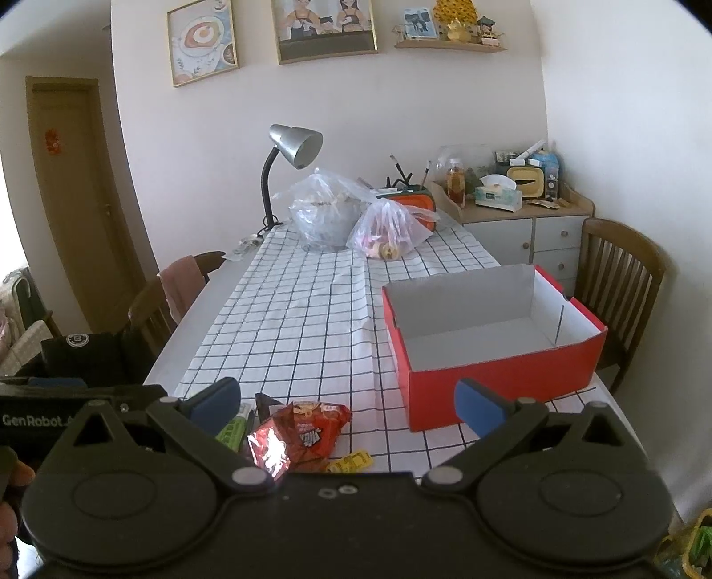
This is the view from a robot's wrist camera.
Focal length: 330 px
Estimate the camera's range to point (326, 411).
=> Approximately 39.3 centimeters.
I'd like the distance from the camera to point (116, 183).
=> Somewhere near 208.8 centimeters.
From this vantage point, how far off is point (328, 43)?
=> It's about 95.8 centimeters away.
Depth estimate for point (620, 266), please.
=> About 86.5 centimeters.
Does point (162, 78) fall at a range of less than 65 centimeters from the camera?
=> No.
